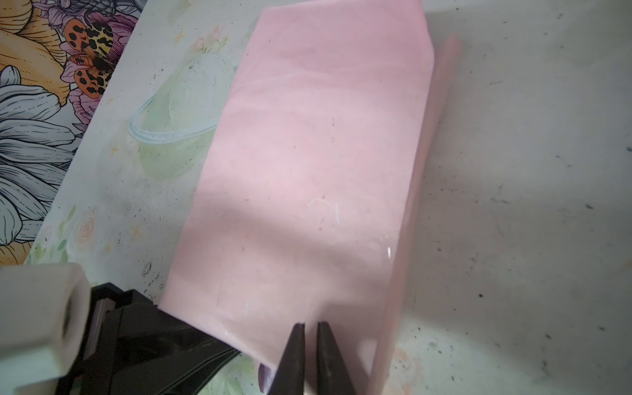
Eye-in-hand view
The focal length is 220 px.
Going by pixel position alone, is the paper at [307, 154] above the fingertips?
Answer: yes
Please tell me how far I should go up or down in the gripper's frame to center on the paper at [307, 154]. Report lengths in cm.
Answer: up: 5.8 centimeters
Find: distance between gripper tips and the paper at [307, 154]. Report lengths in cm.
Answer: 8.3 centimeters
